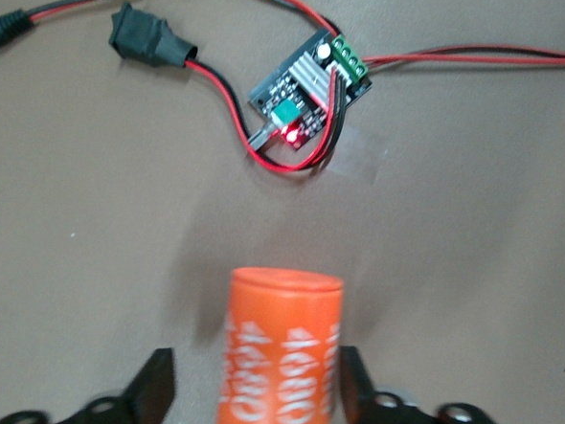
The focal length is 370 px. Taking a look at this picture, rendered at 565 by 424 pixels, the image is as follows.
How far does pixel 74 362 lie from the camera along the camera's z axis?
6.74 inches

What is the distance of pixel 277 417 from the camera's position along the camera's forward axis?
12.1 cm

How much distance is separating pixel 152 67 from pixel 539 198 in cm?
19.7

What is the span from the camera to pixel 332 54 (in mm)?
169

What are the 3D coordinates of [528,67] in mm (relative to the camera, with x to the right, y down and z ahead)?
(120, -70, 182)

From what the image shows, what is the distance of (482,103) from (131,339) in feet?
0.664

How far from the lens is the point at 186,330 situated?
17.2cm

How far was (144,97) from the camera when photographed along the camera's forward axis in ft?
0.588

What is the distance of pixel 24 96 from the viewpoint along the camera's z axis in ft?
0.587

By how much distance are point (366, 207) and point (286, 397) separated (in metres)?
0.093

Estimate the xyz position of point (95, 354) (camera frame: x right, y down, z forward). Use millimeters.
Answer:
(-88, 67, 171)

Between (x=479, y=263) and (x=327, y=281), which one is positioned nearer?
(x=327, y=281)

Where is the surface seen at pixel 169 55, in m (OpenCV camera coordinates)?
(-0.051, -0.071, 0.169)

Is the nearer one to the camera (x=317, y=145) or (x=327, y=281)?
(x=327, y=281)

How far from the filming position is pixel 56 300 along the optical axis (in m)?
0.173

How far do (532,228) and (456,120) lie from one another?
64mm

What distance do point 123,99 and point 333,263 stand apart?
0.128 meters

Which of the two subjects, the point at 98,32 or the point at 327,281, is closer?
the point at 327,281

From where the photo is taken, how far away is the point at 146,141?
0.178 meters

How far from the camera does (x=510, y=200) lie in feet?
0.583

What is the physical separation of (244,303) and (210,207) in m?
0.063
